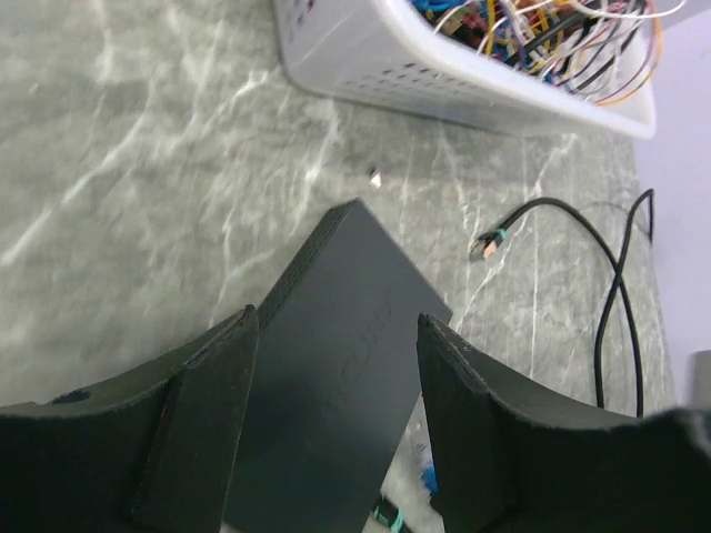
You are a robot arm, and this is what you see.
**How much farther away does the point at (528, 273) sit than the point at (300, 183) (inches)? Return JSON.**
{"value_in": 6.2}

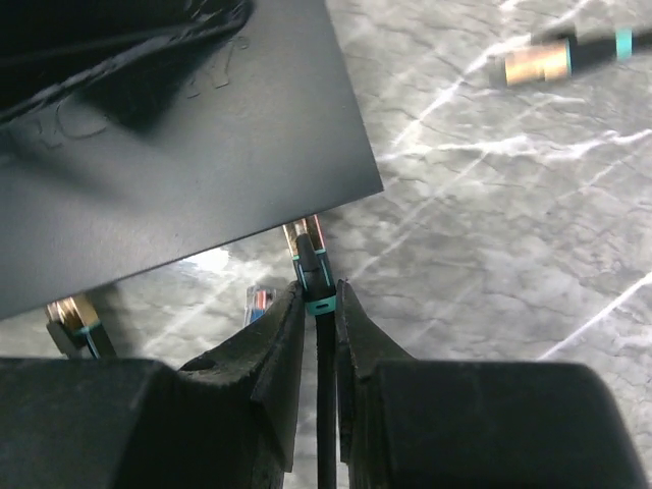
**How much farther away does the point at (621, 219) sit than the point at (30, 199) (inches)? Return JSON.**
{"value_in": 1.2}

